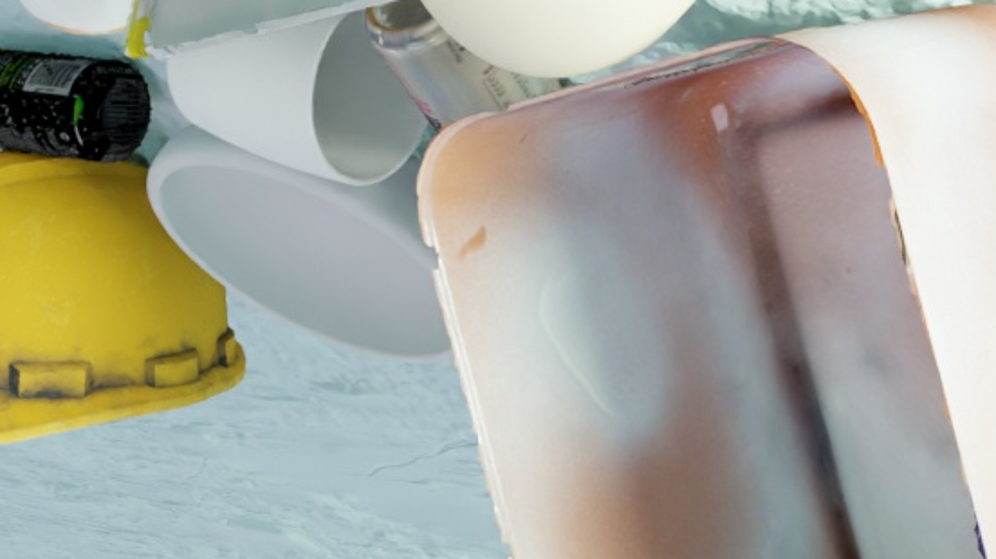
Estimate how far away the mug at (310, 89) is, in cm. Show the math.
Edges: (172, 99), (412, 99)
Real size ≈ 10.3 cm
Size in the image = 412 - 172 = 240 px
Focal length ≈ 1660 px
Distance from the camera = focal length × real size / size in the image = 1660 × 10.3 / 240 = 71.2 cm
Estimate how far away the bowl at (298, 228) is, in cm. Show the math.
Edges: (159, 220), (435, 257)
Real size ≈ 13.5 cm
Size in the image = √((435 - 159)² + (257 - 220)²) = 278 px
Distance from the camera = focal length × real size / size in the image = 1660 × 13.5 / 278 = 80.6 cm
